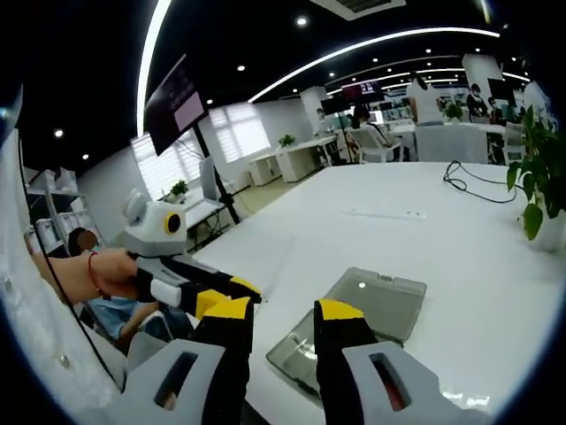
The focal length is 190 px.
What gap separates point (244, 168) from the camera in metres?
5.316

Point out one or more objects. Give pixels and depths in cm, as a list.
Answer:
- dark hanging screen [181, 101]: 63.4 cm

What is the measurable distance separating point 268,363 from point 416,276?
1.027ft

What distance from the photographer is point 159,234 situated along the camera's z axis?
0.173 metres

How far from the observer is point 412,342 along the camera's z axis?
18.1 cm

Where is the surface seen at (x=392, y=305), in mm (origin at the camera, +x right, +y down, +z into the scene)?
(175, 141, 240)

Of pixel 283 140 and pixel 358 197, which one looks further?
pixel 283 140

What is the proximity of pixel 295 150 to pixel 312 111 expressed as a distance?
7.868 ft

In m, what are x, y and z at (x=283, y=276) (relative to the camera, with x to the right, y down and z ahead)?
(0.000, 0.145, 0.440)

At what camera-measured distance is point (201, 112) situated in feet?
2.050

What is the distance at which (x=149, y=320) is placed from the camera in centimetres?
65.9

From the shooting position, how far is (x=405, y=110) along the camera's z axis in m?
4.649

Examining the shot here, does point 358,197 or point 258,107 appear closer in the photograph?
point 358,197

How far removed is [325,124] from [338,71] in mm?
2345

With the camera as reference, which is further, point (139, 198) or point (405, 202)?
point (405, 202)

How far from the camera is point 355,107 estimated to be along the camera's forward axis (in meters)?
1.736

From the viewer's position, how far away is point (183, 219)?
0.208 m

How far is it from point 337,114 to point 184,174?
13.246 feet
